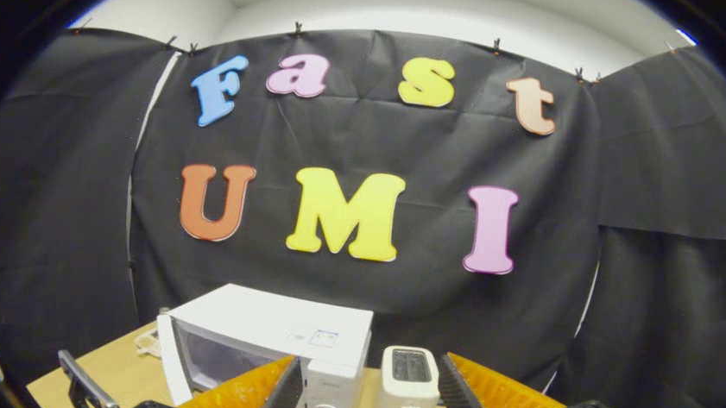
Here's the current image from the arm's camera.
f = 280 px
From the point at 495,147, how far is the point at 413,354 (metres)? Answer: 0.766
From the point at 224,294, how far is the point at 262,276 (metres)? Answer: 0.240
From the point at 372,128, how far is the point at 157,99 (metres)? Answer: 1.072
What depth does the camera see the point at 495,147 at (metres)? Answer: 0.846
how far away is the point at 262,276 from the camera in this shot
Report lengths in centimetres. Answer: 86.4
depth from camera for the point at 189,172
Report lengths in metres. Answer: 0.932
